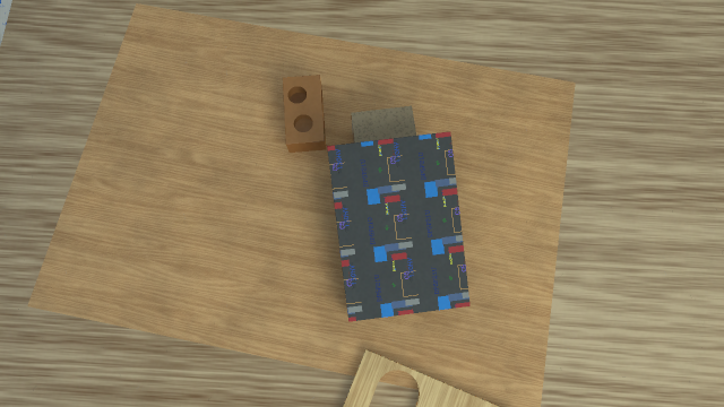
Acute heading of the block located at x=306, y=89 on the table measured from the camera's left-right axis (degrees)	85
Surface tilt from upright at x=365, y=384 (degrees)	90
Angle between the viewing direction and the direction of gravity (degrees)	14
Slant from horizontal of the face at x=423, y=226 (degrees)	17
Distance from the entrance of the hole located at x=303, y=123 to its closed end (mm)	10
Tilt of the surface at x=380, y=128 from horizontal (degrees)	0
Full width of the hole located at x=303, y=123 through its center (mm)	22
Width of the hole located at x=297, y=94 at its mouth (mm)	22
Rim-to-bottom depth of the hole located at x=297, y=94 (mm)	16
